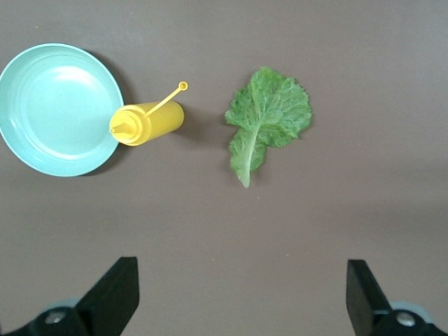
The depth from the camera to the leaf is 522 millimeters.
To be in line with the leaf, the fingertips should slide 16 millimeters right.
